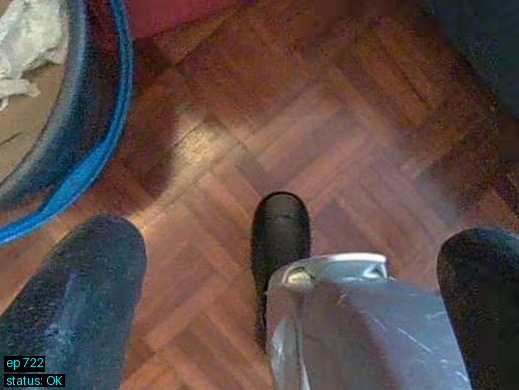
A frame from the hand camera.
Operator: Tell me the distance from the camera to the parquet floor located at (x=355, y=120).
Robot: 0.634 m.
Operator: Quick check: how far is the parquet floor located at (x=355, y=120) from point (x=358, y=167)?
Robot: 0.056 m.
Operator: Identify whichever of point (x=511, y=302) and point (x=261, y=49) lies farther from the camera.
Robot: Point (x=261, y=49).
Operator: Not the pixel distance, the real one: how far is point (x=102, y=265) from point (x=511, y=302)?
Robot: 0.063 m.
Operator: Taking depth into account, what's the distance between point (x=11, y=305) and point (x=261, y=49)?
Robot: 0.596 m.
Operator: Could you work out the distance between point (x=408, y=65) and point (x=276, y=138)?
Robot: 0.185 m.
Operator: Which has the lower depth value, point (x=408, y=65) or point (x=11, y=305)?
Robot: Point (x=11, y=305).
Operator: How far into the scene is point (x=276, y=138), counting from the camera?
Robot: 0.629 m.
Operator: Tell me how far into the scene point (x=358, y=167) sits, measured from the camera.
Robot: 0.632 m.
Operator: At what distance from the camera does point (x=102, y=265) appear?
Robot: 0.078 m.
